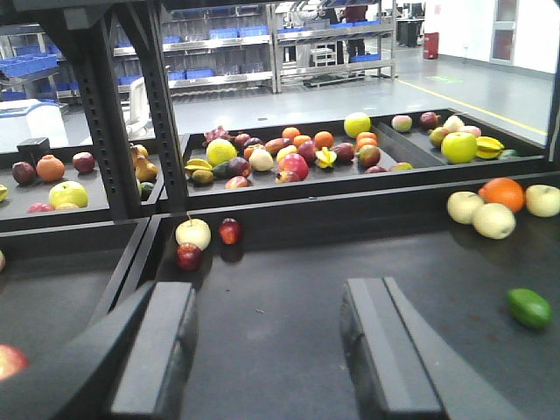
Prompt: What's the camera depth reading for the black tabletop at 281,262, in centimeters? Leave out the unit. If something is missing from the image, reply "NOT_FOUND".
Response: 96.0

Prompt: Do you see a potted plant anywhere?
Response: no

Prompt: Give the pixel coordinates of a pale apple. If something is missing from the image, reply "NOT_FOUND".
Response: 193,234

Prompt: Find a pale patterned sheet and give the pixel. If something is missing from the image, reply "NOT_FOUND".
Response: NOT_FOUND

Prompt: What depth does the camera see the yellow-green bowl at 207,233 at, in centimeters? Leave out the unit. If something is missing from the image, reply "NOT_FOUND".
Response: NOT_FOUND

